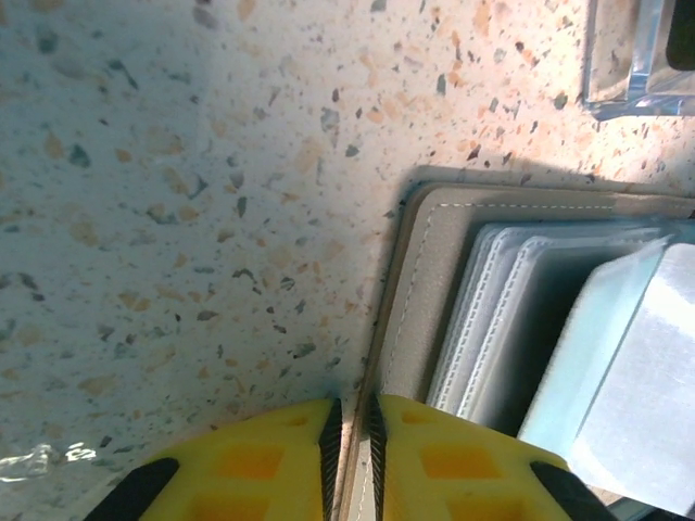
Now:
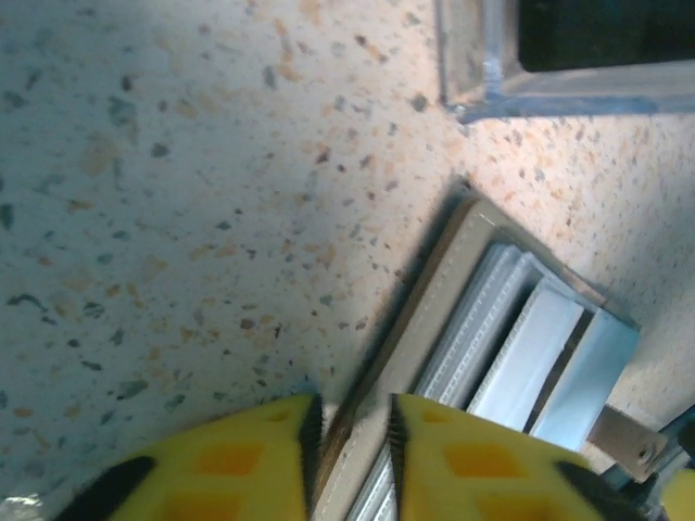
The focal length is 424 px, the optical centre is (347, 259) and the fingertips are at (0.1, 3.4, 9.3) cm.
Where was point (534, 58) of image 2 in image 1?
[684, 55]
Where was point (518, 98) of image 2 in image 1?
[657, 95]
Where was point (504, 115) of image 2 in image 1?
[643, 113]
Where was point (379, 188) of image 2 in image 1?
[514, 181]
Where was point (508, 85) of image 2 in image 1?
[652, 82]
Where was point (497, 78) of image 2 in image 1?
[645, 76]
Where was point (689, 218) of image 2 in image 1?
out of view
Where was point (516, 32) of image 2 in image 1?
[669, 28]
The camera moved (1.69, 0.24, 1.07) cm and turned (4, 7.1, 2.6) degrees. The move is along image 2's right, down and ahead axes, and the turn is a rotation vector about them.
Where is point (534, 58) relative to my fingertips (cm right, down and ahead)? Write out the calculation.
Same point in image 1: (684, 55)
Lens distortion: small
Corrected for the turn = (684, 55) rotated by (-4, -7.1, -2.6) degrees = (590, 93)
Parallax in x = 590 − 534 = 56 px
Pixels from centre = 590 − 347 = 243 px
Depth = (focal length × move right − pixels from centre × move ahead) / parallax = (424 × 1.69 − 243 × 1.07) / 56 = (716.56 − 260.01) / 56 = 456.55 / 56 = 8.2 cm
Right of the camera = (x − centre x) × depth / focal length = (534 − 347) × 8.2 / 424 = 3.6 cm
Down from the camera = (y − centre y) × depth / focal length = (58 − 259) × 8.2 / 424 = -3.9 cm
From the fingertips = (right, down, depth) − fingertips = (3.6, -3.9, 8.2) − (0.1, 3.4, 9.3) = (3.5, -7.3, -1.1) cm
Would the fingertips close on that exact spot? no
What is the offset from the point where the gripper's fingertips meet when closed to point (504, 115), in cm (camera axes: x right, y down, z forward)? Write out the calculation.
Same point in image 1: (643, 113)
Lens distortion: small
Corrected for the turn = (643, 113) rotated by (-4, -7.1, -2.6) degrees = (560, 144)
Parallax in x = 560 − 504 = 56 px
Pixels from centre = 560 − 347 = 213 px
Depth = (focal length × move right − pixels from centre × move ahead) / parallax = (424 × 1.69 − 213 × 1.07) / 56 = (716.56 − 227.91) / 56 = 488.65 / 56 = 8.7 cm
Right of the camera = (x − centre x) × depth / focal length = (504 − 347) × 8.7 / 424 = 3.2 cm
Down from the camera = (y − centre y) × depth / focal length = (115 − 259) × 8.7 / 424 = -3.0 cm
From the fingertips = (right, down, depth) − fingertips = (3.2, -3.0, 8.7) − (0.1, 3.4, 9.3) = (3.1, -6.4, -0.6) cm
Would the fingertips close on that exact spot? no
